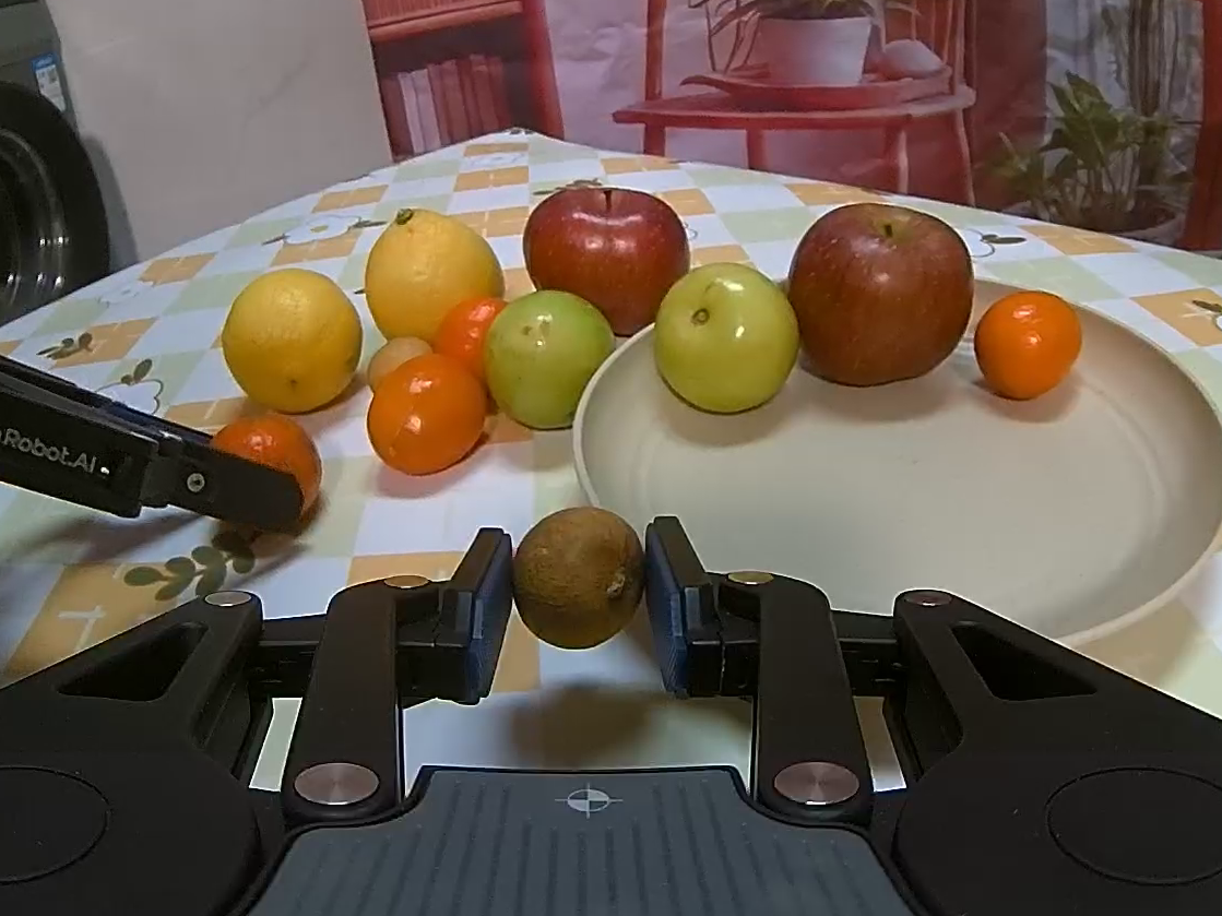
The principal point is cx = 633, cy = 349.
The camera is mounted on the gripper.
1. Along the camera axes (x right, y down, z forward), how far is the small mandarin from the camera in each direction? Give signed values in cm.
[14.6, -0.3, 23.6]
